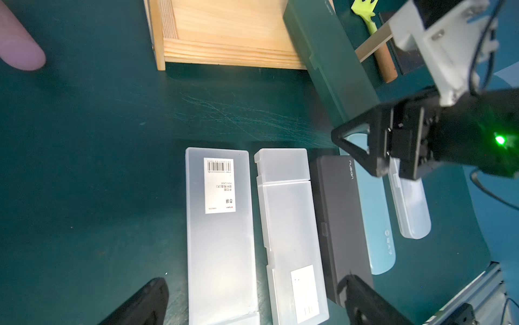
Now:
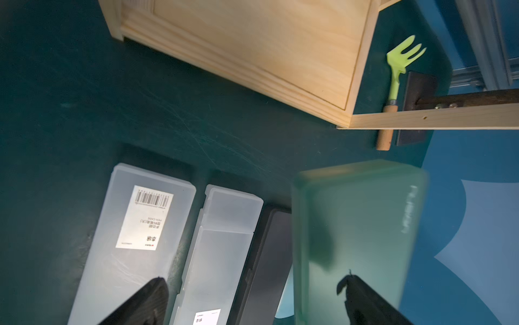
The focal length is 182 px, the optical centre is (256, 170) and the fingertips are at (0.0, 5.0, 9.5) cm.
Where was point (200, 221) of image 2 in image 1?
[261, 183]
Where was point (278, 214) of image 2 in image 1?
[324, 159]
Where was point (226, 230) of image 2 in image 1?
[286, 183]
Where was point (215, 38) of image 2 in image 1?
[220, 40]
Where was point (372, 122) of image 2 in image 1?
[366, 49]
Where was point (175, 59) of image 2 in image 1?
[200, 66]
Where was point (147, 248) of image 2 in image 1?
[229, 210]
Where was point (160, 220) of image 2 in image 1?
[231, 183]
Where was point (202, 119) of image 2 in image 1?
[231, 105]
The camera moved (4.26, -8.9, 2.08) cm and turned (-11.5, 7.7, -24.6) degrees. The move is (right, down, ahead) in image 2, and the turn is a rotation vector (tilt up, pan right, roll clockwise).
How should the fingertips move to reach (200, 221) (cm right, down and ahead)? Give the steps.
Match in image 1: (261, 183)
Lens distortion: small
Corrected for the turn = (261, 183) rotated by (11.5, -7.7, 24.6) degrees = (239, 143)
Disparity in y = 143 − 221 = -78 px
Pixels from centre = 143 − 170 = -27 px
Depth = (focal length × move down − pixels from centre × move ahead) / disparity = (182 × (-8.9) − (-27) × 2.08) / (-78) = (-1619.8 − (-56.16)) / (-78) = -1563.64 / (-78) = 20.0 cm
Right of the camera ≈ -6.2 cm
Down from the camera ≈ 5.2 cm
From the fingertips = (right, down, depth) − fingertips = (-6.2, 5.2, 20.0) − (0.0, 5.0, 9.5) = (-6.2, 0.2, 10.5) cm
Would closing now pinch that exact spot? no
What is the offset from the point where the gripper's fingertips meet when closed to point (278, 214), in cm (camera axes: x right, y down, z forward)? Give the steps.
Match in image 1: (324, 159)
Lens distortion: small
Corrected for the turn = (324, 159) rotated by (11.5, -7.7, 24.6) degrees = (305, 148)
Disparity in y = 148 − 214 = -66 px
Pixels from centre = 148 − 170 = -22 px
Depth = (focal length × move down − pixels from centre × move ahead) / disparity = (182 × (-8.9) − (-22) × 2.08) / (-66) = (-1619.8 − (-45.76)) / (-66) = -1574.04 / (-66) = 23.8 cm
Right of the camera ≈ 2.8 cm
Down from the camera ≈ 5.4 cm
From the fingertips = (right, down, depth) − fingertips = (2.8, 5.4, 23.8) − (0.0, 5.0, 9.5) = (2.8, 0.4, 14.3) cm
Would closing now pinch that exact spot? no
